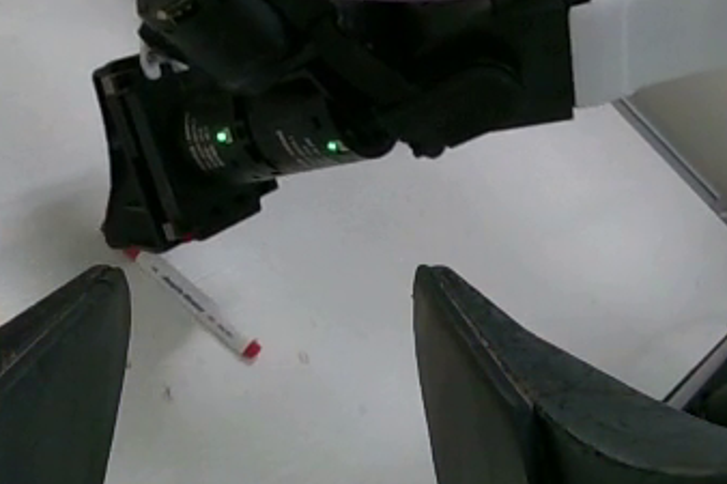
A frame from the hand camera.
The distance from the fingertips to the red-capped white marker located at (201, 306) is 0.364 meters.
